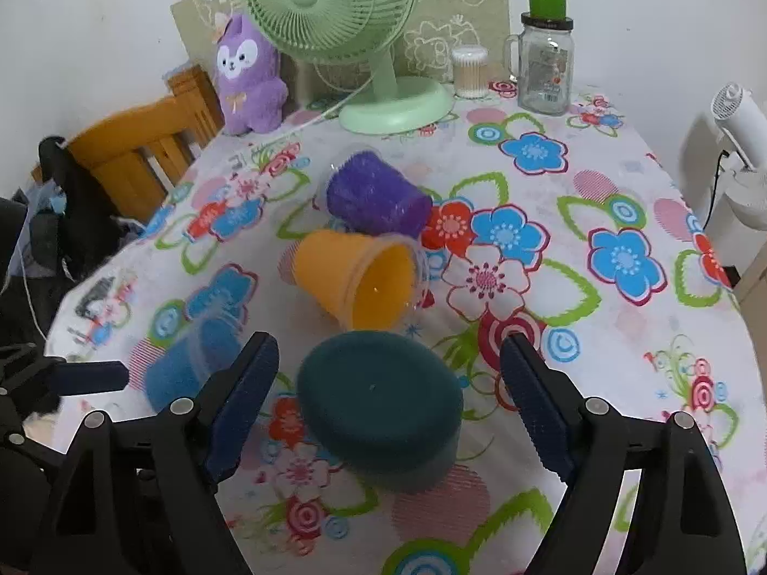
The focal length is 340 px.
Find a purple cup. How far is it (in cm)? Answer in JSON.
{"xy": [374, 197], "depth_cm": 26.7}
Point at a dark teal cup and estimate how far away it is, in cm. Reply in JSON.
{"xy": [385, 408], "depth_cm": 10.3}
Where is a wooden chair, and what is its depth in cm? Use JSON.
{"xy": [134, 149], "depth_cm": 63.7}
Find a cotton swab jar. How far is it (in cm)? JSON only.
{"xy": [471, 71], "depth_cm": 44.1}
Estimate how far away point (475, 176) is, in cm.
34.5
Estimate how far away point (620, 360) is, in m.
0.19
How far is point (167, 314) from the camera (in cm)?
29.2
